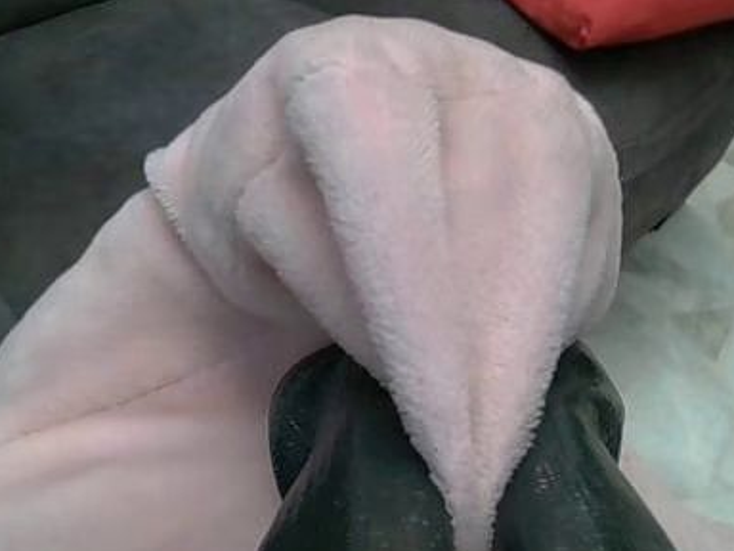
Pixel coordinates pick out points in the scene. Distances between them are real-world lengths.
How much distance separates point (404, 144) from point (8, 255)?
529mm

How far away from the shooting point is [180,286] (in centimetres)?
11.4

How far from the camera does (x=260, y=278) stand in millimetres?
90

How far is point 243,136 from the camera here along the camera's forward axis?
0.282 ft

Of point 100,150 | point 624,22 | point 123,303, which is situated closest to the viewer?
point 123,303

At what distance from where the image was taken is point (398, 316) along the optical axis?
0.065 meters

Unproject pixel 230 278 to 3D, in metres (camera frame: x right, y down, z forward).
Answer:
(-0.017, 0.000, 0.099)

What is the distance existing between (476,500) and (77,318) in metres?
0.079

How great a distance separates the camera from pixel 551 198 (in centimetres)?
7.7

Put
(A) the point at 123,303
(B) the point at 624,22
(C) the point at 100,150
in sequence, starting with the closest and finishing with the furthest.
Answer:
(A) the point at 123,303, (C) the point at 100,150, (B) the point at 624,22

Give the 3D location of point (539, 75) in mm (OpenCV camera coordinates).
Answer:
(20, -23, 91)

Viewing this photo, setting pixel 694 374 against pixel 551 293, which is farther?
pixel 694 374

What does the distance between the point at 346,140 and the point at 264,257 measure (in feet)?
0.050

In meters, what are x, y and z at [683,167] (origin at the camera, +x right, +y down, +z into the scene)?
(0.397, -0.134, 0.970)

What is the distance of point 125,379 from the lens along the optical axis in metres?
0.116

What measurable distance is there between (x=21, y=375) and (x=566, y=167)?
88 mm

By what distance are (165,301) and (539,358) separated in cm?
6.6

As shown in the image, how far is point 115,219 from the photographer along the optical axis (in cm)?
12.4

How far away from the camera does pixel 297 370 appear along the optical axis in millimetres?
93

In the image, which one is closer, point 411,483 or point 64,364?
point 411,483

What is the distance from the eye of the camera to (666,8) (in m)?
0.814

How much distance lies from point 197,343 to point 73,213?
49.0 centimetres
